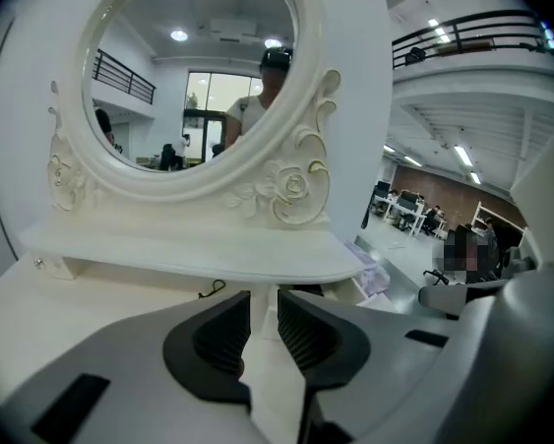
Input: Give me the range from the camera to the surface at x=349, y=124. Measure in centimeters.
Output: 29.0 centimeters
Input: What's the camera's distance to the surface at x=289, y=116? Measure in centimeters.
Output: 20.9 centimeters
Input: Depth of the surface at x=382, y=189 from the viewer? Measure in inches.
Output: 163.2 inches
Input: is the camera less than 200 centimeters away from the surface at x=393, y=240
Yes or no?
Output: no
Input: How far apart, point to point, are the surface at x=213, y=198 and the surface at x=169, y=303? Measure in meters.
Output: 0.198 meters
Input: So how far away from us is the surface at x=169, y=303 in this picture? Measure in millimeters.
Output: 195 millimeters
